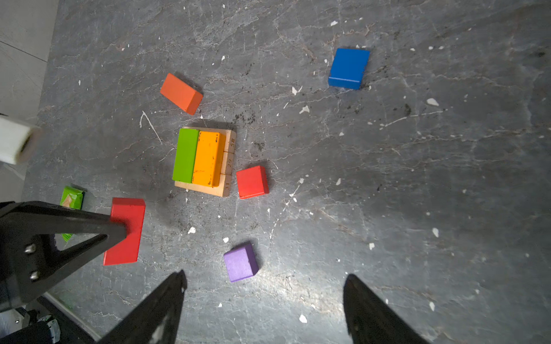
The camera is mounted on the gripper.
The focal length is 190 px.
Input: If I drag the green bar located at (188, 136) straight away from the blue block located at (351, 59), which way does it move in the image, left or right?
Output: left
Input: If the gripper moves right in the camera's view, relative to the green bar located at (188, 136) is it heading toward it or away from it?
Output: away from it
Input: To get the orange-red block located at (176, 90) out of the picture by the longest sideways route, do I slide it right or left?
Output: right
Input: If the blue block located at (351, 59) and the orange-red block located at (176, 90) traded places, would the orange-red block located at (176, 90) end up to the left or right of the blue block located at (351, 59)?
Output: right
